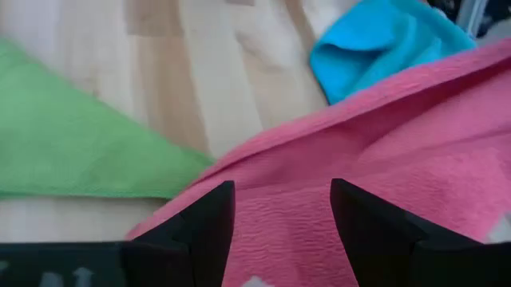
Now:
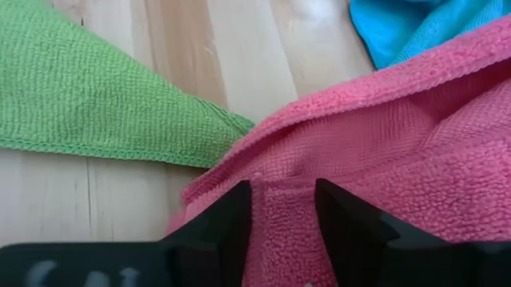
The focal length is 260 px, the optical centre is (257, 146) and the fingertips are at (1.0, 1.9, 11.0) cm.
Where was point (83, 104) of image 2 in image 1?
[98, 158]
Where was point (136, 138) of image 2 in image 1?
[139, 182]
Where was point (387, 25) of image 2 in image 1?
[341, 71]
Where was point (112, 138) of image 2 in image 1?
[121, 182]
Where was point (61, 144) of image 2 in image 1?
[83, 189]
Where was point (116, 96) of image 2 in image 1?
[122, 151]
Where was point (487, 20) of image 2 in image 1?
[423, 62]
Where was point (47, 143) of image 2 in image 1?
[72, 189]
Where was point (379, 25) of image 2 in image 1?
[335, 72]
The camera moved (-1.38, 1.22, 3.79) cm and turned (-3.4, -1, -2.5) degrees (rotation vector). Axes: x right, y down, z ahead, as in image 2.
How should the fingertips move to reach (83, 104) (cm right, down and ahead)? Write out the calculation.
Match in image 1: (98, 158)
Lens distortion: small
Corrected for the turn = (98, 158) rotated by (3.4, 1, 2.5) degrees = (104, 136)
Shift in y = 136 - 104 = 32 px
Pixels from centre = 136 - 146 = -10 px
Depth = (focal length × move down - pixels from centre × move ahead) / shift = (260 × 1.22 - (-10) × 3.79) / 32 = (317.2 - (-37.9)) / 32 = 355.1 / 32 = 11.1 cm
Right of the camera ≈ -7.6 cm
Down from the camera ≈ -1.8 cm
From the fingertips = (right, down, depth) - fingertips = (-7.6, -1.8, 11.1) - (1.0, 1.9, 11.0) = (-8.6, -3.7, 0.1) cm
Would closing now pinch that exact spot? no
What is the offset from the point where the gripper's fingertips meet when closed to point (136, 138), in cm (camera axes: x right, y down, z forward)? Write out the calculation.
Match in image 1: (139, 182)
Lens distortion: small
Corrected for the turn = (139, 182) rotated by (3.4, 1, 2.5) degrees = (144, 161)
Shift in y = 161 - 138 = 23 px
Pixels from centre = 161 - 146 = 15 px
Depth = (focal length × move down - pixels from centre × move ahead) / shift = (260 × 1.22 - 15 × 3.79) / 23 = (317.2 - 56.85) / 23 = 260.35 / 23 = 11.3 cm
Right of the camera = (x - centre x) × depth / focal length = (136 - 257) × 11.3 / 260 = -5.3 cm
Down from the camera = (y - centre y) × depth / focal length = (138 - 146) × 11.3 / 260 = -0.3 cm
From the fingertips = (right, down, depth) - fingertips = (-5.3, -0.3, 11.3) - (1.0, 1.9, 11.0) = (-6.3, -2.2, 0.3) cm
Would closing now pinch that exact spot? no
